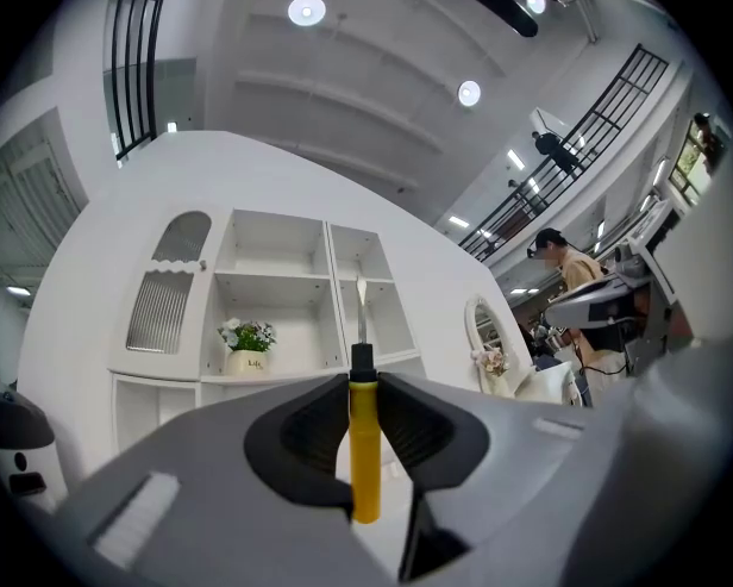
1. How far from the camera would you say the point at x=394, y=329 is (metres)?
0.756 m
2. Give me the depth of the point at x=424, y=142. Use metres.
3.938 m
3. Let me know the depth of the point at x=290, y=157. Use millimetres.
1439 mm
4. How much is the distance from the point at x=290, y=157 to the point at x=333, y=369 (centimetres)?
194.9 cm
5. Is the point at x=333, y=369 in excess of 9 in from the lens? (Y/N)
Y
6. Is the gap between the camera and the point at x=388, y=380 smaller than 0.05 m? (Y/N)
N
